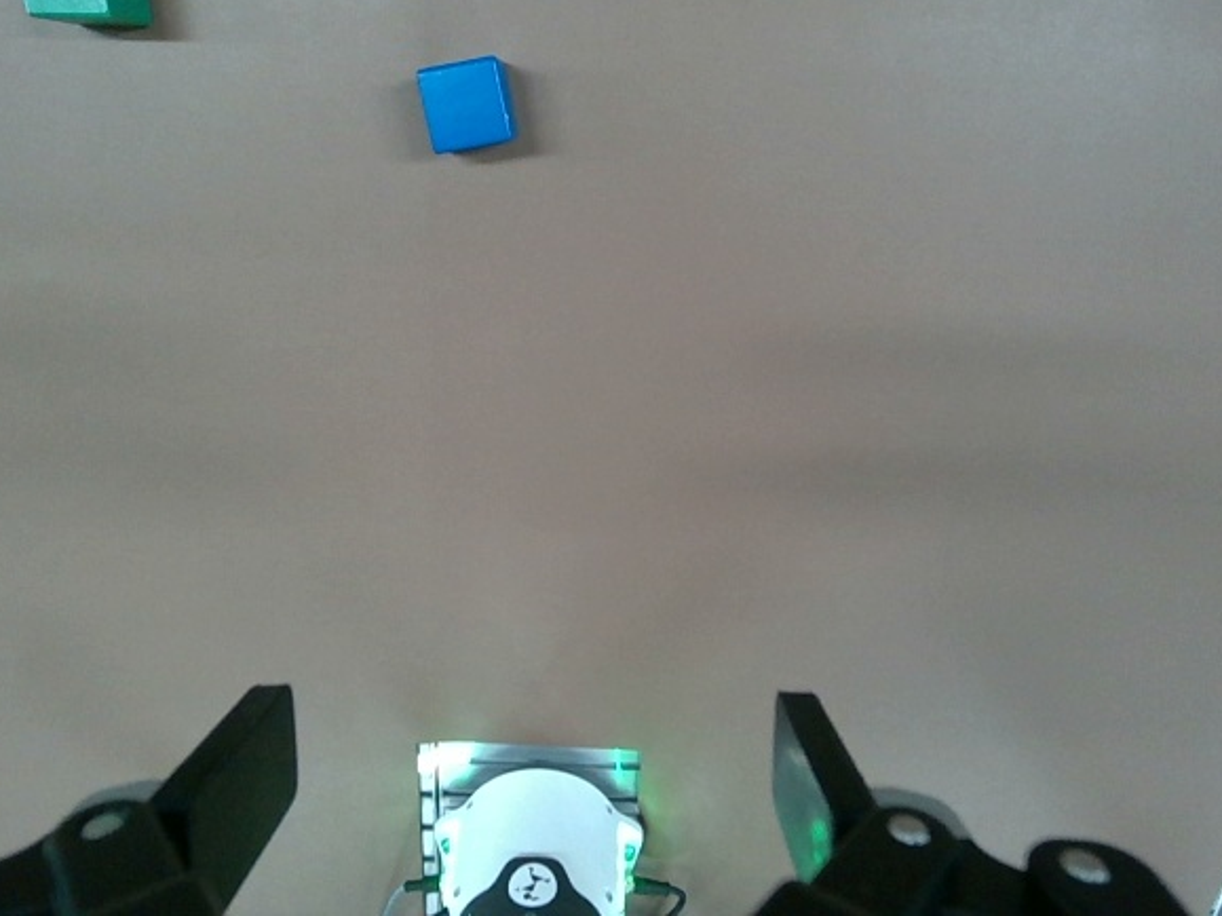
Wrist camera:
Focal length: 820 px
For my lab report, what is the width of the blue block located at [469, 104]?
The blue block located at [469, 104]: about 5.3 centimeters.

